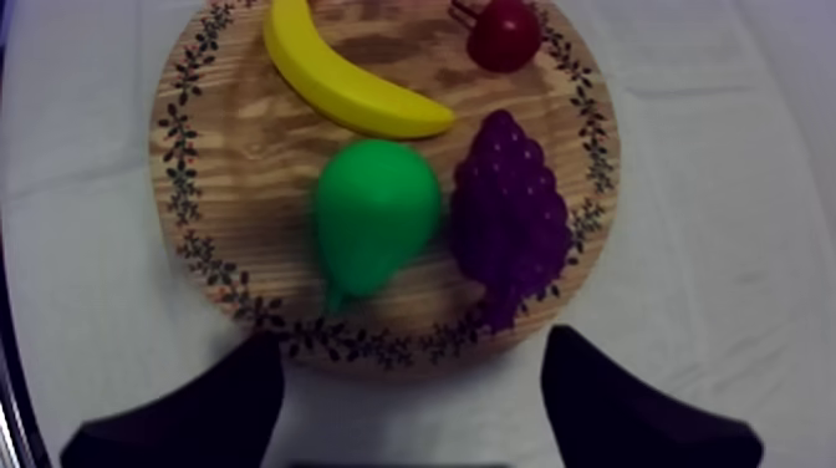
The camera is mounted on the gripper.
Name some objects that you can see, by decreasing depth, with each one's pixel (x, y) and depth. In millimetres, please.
red toy cherry: [505, 35], 278 mm
round wooden board: [238, 157], 260 mm
yellow toy banana: [351, 96], 249 mm
purple toy grapes: [510, 234], 237 mm
green toy pear: [378, 203], 227 mm

